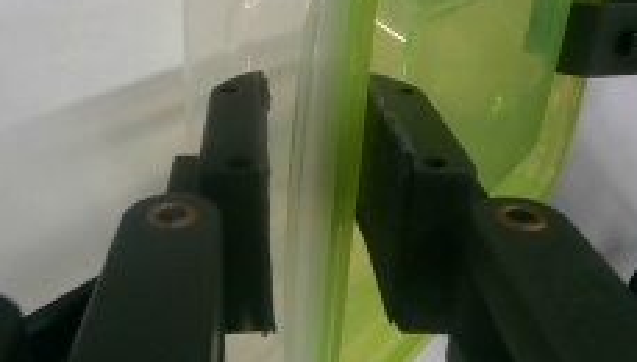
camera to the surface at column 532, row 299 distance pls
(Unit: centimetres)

Roughly 6.4 cm.

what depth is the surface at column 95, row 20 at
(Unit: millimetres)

About 156 mm from the camera.

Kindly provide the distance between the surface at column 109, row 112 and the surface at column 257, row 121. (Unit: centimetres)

roughly 7.1 cm

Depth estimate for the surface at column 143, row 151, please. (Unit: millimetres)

Looks like 157 mm.

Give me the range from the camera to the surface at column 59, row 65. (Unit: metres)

Approximately 0.146 m.

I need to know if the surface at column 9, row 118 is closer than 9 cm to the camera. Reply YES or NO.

NO

